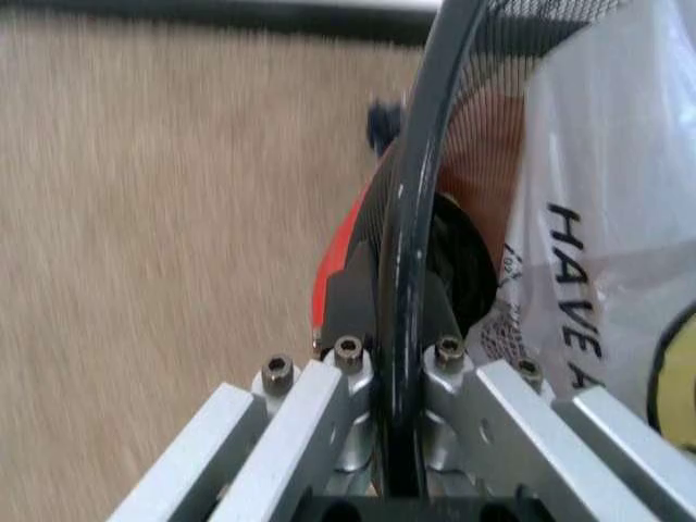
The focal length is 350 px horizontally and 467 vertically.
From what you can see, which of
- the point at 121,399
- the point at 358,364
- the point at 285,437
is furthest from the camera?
the point at 121,399

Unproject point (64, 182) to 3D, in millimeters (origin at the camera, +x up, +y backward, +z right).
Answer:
(66, -371, -300)

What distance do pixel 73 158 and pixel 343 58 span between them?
12.56 inches

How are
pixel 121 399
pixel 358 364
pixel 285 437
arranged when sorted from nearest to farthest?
pixel 285 437 → pixel 358 364 → pixel 121 399

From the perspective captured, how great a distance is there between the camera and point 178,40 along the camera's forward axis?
1.327ft

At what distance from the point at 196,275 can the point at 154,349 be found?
0.070 metres

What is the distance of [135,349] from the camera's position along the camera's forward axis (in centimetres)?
36.2

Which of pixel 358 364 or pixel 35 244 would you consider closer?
pixel 358 364

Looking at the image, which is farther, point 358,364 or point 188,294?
point 188,294

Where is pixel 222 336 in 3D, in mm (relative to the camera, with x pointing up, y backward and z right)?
(-59, -379, -133)

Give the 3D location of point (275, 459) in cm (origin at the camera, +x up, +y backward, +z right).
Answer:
(-2.6, -6.3, -1.2)

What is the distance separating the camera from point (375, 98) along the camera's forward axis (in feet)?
1.465

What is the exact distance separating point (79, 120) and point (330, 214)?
28.6 cm

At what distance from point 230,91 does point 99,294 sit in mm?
220

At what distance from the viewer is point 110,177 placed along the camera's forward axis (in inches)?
14.96

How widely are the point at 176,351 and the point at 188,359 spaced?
1.4 cm

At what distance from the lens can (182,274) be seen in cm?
38.0

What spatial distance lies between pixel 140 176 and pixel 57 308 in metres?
0.130

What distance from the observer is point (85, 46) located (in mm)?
393

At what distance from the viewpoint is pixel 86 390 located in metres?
0.349

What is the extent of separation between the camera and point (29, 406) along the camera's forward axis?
33.9cm

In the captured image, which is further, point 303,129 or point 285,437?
point 303,129

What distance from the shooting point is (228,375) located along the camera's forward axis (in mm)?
376
